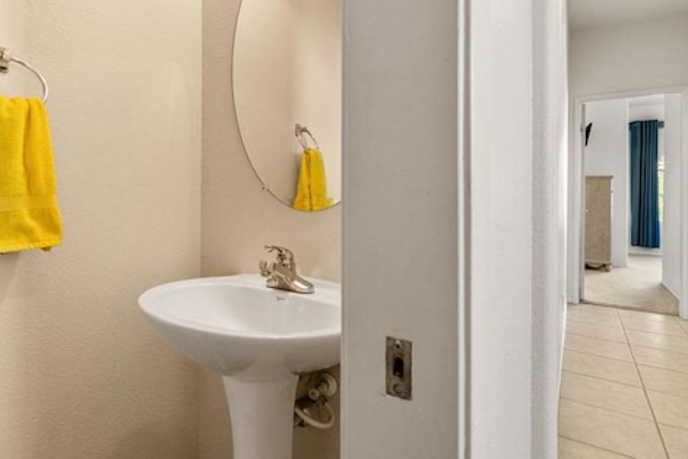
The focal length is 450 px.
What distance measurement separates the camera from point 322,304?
121 cm

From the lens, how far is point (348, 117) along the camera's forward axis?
0.50m

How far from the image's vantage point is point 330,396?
1368 mm

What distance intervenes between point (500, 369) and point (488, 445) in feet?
0.30

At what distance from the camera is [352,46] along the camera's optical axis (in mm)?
491

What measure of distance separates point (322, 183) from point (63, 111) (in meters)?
0.78

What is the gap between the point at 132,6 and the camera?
4.48ft

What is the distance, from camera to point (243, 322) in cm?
134

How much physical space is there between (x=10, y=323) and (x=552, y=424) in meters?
1.27

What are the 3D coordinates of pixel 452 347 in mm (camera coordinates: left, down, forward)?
(-102, 112, 454)

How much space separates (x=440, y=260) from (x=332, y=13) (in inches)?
43.4

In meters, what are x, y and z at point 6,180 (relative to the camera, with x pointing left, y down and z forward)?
(0.83, -0.12, 1.04)

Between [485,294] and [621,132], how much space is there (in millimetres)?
7198

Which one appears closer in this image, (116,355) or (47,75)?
(47,75)

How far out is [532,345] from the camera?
809mm

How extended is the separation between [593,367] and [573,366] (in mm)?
112

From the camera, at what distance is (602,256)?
6.54m

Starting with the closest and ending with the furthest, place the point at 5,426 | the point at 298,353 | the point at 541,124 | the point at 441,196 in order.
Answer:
the point at 441,196 → the point at 541,124 → the point at 298,353 → the point at 5,426

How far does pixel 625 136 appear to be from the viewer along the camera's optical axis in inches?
258

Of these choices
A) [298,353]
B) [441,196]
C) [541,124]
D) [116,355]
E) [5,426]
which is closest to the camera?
[441,196]

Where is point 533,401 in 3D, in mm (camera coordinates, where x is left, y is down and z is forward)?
(-319, 290, 819)

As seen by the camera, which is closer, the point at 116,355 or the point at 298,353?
the point at 298,353

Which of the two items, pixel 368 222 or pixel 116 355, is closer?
pixel 368 222
